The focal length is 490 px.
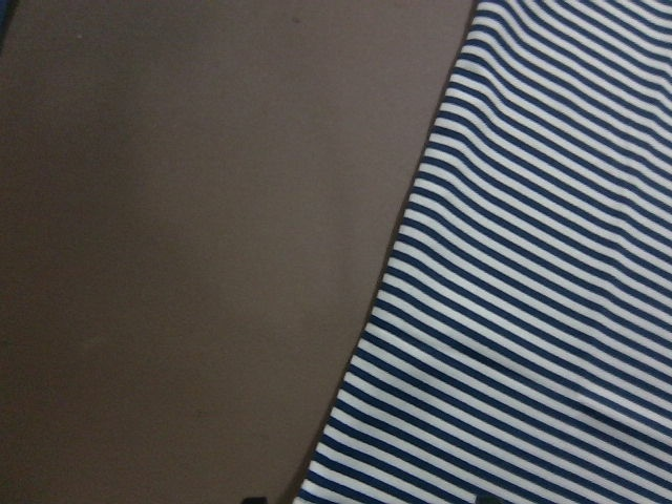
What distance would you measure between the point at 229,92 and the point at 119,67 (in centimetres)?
3.9

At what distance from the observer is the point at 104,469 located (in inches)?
6.44

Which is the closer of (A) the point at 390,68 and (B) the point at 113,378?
(B) the point at 113,378

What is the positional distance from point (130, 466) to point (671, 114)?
251mm

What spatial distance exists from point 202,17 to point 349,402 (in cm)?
15.0

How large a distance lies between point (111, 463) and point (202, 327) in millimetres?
54

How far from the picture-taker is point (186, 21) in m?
0.179

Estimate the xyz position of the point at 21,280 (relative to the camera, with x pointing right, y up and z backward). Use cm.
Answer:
(-10.7, -0.9, -16.5)

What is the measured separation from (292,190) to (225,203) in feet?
0.081

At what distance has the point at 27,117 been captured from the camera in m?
0.169

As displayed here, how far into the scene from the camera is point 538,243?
0.191m

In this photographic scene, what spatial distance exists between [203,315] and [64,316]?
4.6 cm

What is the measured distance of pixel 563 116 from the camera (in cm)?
19.7

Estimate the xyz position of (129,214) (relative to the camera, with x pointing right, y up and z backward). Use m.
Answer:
(-0.072, 0.014, -0.171)

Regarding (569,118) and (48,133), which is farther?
(569,118)

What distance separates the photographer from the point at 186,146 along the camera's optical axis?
0.175 m

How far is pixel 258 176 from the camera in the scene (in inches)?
7.00

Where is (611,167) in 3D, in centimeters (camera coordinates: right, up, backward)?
(11.2, 3.6, -19.9)

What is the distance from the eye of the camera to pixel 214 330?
6.76 inches

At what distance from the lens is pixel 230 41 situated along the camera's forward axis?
18.0 centimetres
